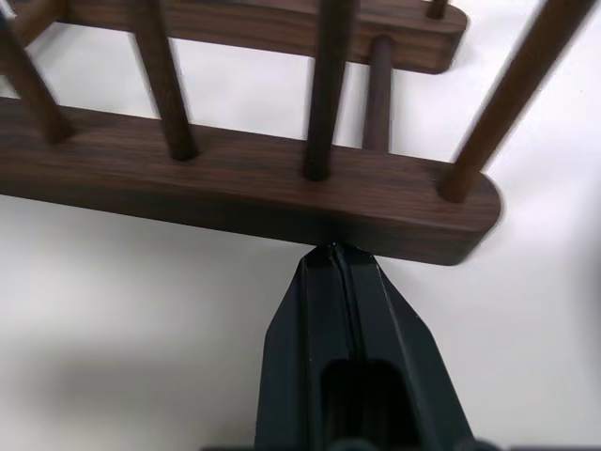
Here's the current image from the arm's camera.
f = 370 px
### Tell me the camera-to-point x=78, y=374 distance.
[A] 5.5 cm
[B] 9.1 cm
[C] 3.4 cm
B

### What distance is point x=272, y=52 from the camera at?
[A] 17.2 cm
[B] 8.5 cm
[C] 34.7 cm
A

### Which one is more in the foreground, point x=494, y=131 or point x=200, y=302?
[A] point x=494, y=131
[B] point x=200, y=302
A

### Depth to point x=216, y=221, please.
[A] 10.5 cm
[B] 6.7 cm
A

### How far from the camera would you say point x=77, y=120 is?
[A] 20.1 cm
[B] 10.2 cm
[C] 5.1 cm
B

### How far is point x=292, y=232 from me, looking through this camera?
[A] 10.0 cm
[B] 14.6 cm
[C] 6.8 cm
A

